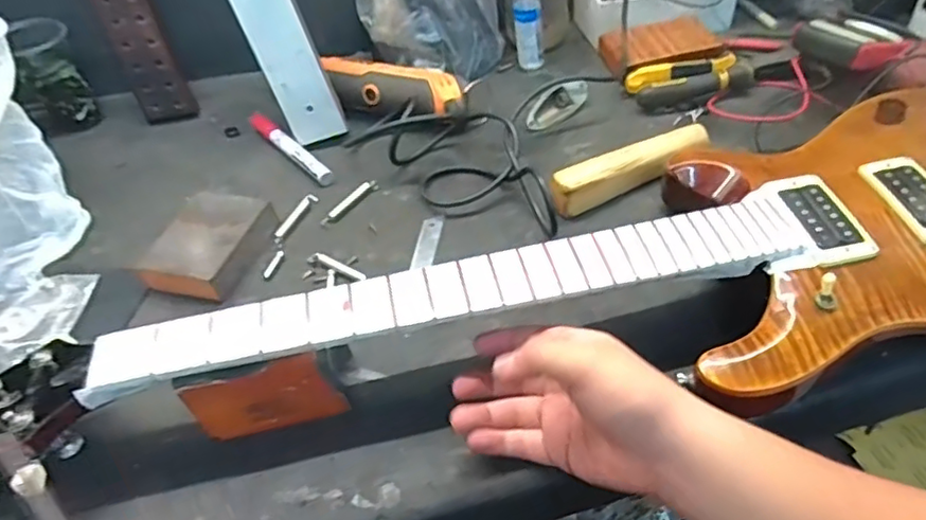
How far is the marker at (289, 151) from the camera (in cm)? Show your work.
Opposite edges: (251, 115), (331, 183)
True span across the view ≈ 10.6 cm
Apparent span = sqrt((331 - 251)^2 + (183 - 115)^2) = 105 px
Focal length ≈ 630 px
Distance from the camera = focal length * true span / apparent span = 630 * 10.6 / 105 = 63.6 cm
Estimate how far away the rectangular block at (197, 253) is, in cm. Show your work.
Opposite edges: (246, 196), (169, 294)
True span across the view ≈ 10.7 cm
Apparent span = sqrt((246 - 169)^2 + (294 - 196)^2) = 125 px
Distance from the camera = focal length * true span / apparent span = 630 * 10.7 / 125 = 53.9 cm
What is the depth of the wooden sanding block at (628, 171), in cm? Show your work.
Opposite edges: (552, 200), (707, 134)
True span across the view ≈ 15.5 cm
Apparent span = sqrt((707 - 552)^2 + (200 - 134)^2) = 168 px
Distance from the camera = focal length * true span / apparent span = 630 * 15.5 / 168 = 58.1 cm
